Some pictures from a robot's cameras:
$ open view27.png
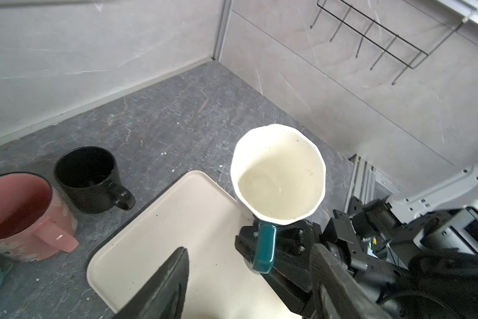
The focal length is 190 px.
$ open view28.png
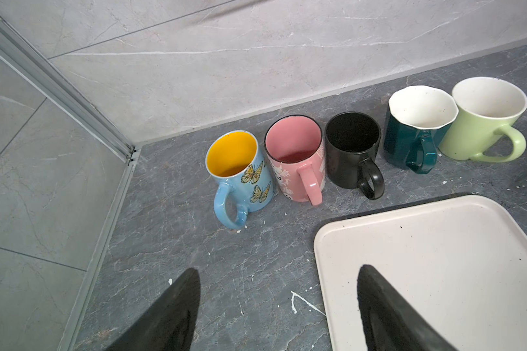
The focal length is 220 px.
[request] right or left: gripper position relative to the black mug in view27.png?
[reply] right
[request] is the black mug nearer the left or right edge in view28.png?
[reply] right
